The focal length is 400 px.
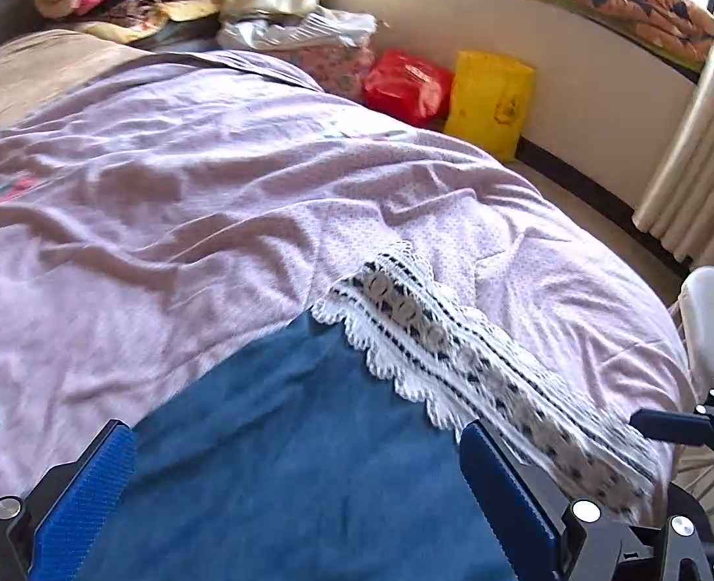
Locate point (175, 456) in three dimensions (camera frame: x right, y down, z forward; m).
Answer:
(-0.071, 0.066, 0.139)

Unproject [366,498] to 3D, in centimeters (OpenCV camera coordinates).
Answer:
(0.6, 8.2, 14.6)

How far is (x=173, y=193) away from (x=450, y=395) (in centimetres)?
23.0

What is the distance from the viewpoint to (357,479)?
0.492ft

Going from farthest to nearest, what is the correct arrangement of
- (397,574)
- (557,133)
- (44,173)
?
(557,133) → (44,173) → (397,574)

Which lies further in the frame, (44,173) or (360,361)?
(44,173)

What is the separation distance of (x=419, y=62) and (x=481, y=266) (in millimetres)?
1373

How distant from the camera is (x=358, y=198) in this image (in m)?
0.286

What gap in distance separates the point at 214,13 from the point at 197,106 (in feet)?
4.237

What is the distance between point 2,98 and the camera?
474 mm

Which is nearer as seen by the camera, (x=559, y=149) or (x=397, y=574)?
(x=397, y=574)

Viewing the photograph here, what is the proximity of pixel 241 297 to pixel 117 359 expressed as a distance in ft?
0.251

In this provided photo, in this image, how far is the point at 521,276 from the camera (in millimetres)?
271

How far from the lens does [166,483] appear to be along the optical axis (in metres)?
0.132

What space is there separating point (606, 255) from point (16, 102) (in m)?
0.861

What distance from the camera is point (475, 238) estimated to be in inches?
11.27

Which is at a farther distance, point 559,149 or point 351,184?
point 559,149

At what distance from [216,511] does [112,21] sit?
1.543 meters

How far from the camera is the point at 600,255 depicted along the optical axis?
12.08 inches

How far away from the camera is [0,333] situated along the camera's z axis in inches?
6.96

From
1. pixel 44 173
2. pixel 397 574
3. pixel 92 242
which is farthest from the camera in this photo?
pixel 44 173

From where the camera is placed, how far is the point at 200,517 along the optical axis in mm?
127

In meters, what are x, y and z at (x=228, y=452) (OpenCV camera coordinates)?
(-0.050, 0.065, 0.146)
